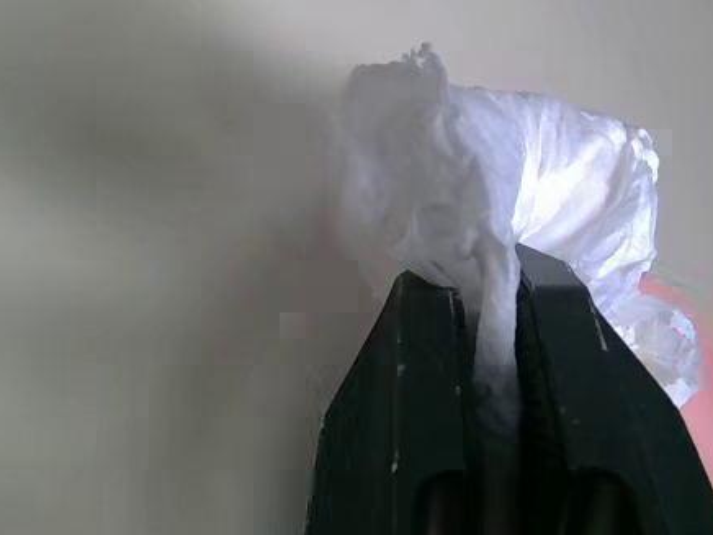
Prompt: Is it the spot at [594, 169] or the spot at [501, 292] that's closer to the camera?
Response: the spot at [501, 292]

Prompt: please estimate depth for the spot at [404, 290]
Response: 7.1 cm

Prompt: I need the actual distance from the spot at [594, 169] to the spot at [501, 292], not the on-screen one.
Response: 4.8 cm

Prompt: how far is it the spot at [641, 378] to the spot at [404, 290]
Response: 2.6 cm

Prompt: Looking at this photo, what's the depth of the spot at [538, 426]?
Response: 6.3 cm

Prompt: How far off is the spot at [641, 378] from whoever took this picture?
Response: 6.2 cm

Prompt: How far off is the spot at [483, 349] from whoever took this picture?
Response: 6.9 cm

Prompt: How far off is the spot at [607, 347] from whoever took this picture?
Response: 6.4 cm

